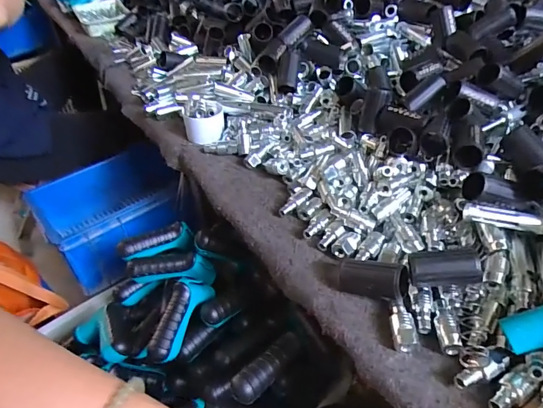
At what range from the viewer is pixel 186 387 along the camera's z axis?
26.21 inches

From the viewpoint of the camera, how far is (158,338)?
542 millimetres

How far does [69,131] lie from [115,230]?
624 mm

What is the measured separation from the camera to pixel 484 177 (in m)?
0.401

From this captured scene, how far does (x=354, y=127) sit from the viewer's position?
0.579 metres

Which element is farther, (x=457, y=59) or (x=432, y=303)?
(x=457, y=59)

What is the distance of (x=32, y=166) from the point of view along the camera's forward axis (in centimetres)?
119.3

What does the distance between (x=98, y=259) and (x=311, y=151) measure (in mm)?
492

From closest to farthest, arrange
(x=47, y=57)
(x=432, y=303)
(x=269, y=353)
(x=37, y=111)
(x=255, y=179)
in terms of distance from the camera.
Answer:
(x=432, y=303) → (x=269, y=353) → (x=255, y=179) → (x=37, y=111) → (x=47, y=57)

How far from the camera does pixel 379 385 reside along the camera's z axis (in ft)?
1.183

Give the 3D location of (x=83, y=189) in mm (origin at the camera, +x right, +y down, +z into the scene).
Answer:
(-474, -37, 1018)

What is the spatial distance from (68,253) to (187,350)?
0.322 metres

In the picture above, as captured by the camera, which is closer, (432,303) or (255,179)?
(432,303)

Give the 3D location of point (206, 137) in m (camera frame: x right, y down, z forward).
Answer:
(-0.106, -0.108, 0.652)

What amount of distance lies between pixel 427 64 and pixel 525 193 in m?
0.256

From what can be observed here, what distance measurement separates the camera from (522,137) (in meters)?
0.448

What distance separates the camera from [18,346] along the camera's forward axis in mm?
290

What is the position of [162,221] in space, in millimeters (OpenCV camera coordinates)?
(-235, 37, 867)

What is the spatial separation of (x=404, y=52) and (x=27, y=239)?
130.9 cm

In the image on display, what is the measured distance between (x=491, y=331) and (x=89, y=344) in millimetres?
553

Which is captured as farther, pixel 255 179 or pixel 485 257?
pixel 255 179

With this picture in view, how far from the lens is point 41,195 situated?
36.99 inches

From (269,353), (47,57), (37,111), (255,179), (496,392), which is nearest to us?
(496,392)
